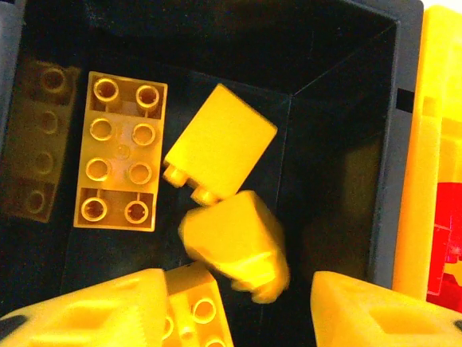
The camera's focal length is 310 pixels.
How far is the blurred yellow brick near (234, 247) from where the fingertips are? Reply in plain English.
Straight-line range from the fingertips to the blurred yellow brick near (234, 247): 3.3 cm.
